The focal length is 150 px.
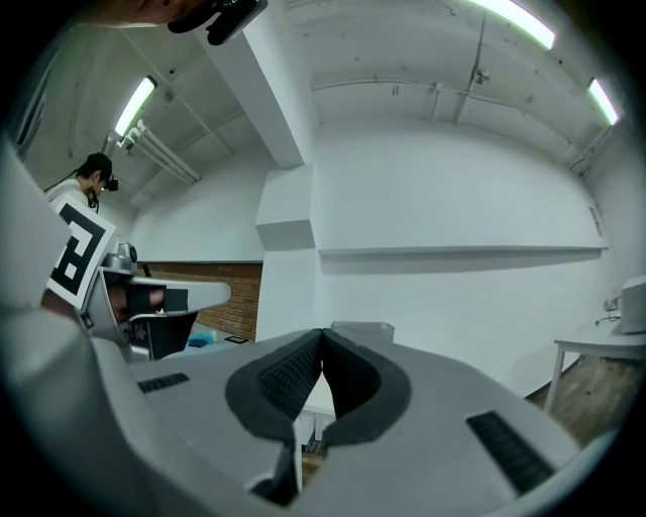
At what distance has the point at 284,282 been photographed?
0.968 meters

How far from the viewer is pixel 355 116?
135.3 cm

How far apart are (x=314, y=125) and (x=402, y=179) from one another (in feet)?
3.500

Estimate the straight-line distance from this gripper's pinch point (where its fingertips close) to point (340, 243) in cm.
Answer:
89.9

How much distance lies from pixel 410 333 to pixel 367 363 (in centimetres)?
108.2

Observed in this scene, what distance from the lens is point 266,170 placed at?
4.752 feet

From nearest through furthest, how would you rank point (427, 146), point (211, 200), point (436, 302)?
point (436, 302) < point (427, 146) < point (211, 200)

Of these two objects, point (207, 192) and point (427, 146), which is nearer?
point (427, 146)

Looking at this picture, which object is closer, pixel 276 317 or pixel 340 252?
pixel 276 317

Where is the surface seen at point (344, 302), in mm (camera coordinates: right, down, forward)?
(151, 316, 1028)

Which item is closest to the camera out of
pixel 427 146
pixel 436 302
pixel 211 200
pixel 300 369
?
pixel 300 369

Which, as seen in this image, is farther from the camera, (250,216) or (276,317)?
(250,216)

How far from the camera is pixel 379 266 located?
1.046 metres

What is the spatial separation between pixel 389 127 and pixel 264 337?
7.201 feet

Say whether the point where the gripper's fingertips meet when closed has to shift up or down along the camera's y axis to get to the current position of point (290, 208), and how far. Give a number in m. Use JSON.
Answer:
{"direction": "up", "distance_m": 0.365}

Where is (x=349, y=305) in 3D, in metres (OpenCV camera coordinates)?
(0.185, 0.335, 1.015)

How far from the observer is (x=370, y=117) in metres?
1.352

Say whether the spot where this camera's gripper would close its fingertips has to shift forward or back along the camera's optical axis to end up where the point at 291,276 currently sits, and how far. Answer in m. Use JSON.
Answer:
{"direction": "forward", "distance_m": 0.861}

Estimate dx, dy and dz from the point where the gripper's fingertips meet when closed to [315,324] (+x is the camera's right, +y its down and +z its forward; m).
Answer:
(-0.040, 0.367, 0.792)

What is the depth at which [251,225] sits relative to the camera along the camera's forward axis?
4.106 ft

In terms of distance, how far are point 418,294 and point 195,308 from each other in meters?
1.141

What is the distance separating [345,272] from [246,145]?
2.116 m

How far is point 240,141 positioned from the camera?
1614 mm

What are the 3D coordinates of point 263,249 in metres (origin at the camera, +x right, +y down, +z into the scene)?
(-0.461, -0.055, 1.146)

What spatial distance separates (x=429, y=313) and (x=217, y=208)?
2.187m

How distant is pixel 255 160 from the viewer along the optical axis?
1.571 metres

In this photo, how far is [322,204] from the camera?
111.1 centimetres
